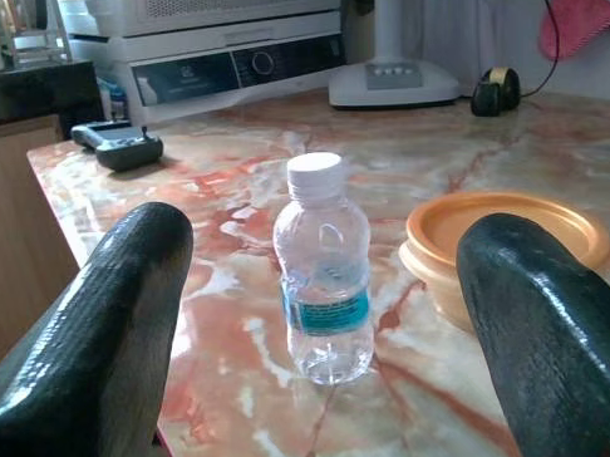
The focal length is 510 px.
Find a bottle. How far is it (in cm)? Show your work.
Position in the image: (321, 271)
Edge pixels: (281, 270), (368, 266)
Size in pixels = √((368 - 281)² + (270 - 266)²) = 87 px
Real size ≈ 4.8 cm
Distance = focal length × real size / size in pixels = 510 × 4.8 / 87 = 28.1 cm
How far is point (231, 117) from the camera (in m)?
0.96
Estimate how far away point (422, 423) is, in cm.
27.9
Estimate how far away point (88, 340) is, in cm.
6.2
